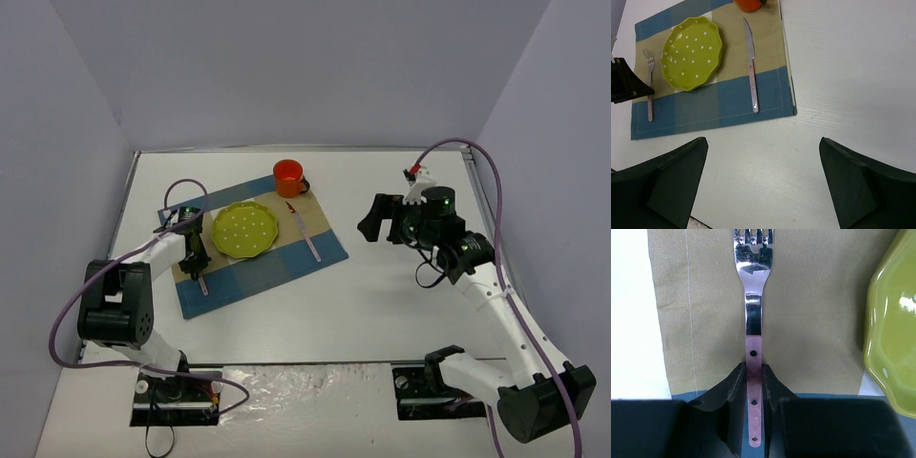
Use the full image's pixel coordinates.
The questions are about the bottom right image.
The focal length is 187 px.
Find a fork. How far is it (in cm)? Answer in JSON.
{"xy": [753, 300], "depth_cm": 12.2}
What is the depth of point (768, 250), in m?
0.11
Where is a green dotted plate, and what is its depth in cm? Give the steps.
Pixel: (892, 334)
Endpoints: (889, 246), (889, 402)
Size in pixels = 402 - 246 = 156 px
Real size ~ 10.3 cm
Depth = focal length * real size / size in pixels = 187 * 10.3 / 156 = 12.3 cm
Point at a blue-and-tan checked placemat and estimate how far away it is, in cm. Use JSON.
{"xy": [811, 300], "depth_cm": 12.2}
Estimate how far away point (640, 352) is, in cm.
14.5
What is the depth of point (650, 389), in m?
0.16
